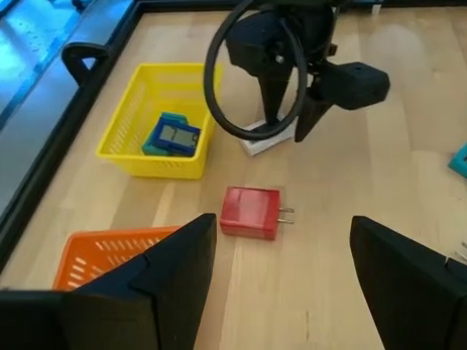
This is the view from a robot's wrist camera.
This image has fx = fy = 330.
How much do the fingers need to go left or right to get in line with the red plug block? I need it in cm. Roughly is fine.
1 to the left
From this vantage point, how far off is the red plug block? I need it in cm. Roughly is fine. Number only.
32
